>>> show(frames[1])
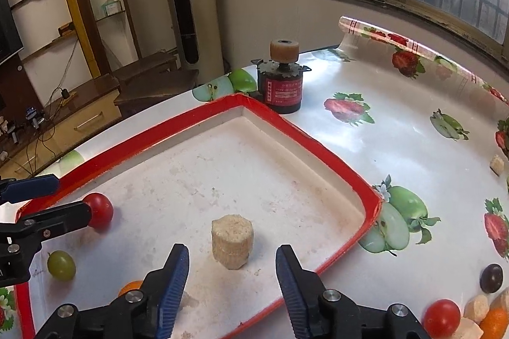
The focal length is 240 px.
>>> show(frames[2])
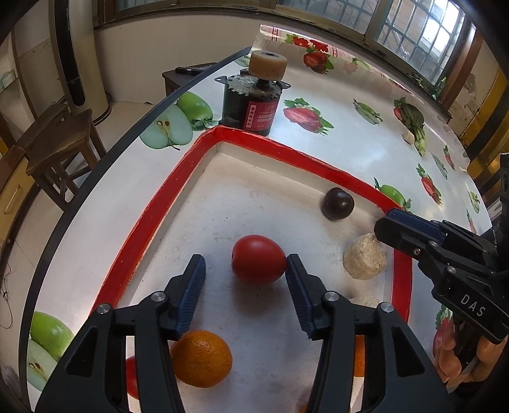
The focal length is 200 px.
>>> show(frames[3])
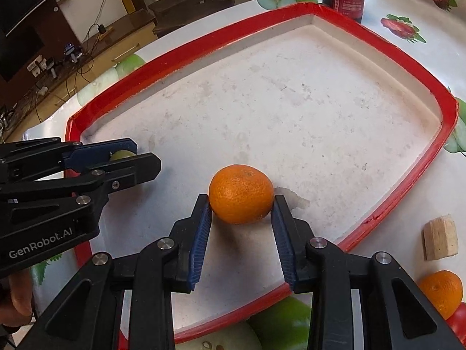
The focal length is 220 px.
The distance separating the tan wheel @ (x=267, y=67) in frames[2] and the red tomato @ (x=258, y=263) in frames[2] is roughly 15.5 centimetres.
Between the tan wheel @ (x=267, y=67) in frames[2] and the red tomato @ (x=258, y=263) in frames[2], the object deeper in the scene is the tan wheel.
